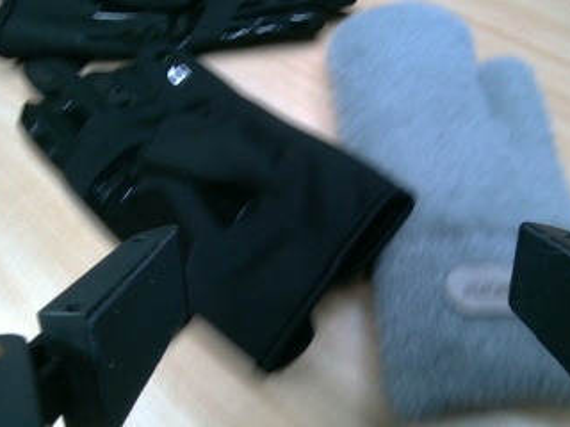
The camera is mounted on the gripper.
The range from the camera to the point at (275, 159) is 16.8 cm.
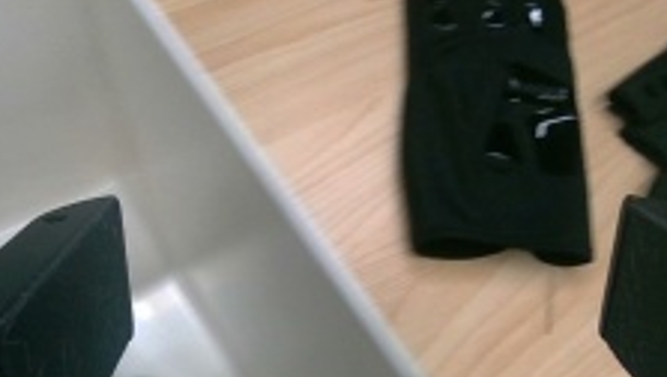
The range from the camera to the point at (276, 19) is 37.4 cm.
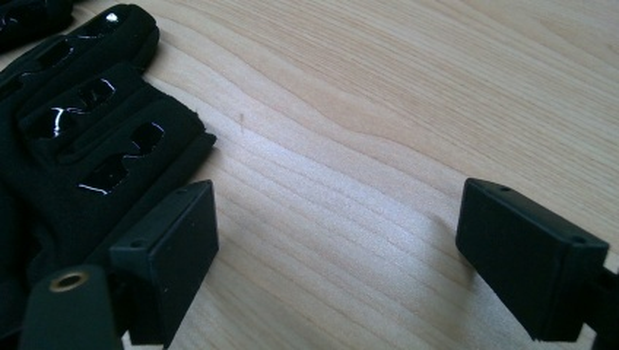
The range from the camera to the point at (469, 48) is 15.1 cm.
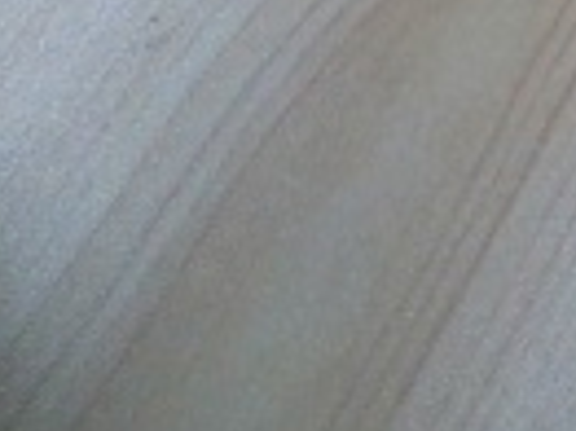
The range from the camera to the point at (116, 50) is 10.5 cm.
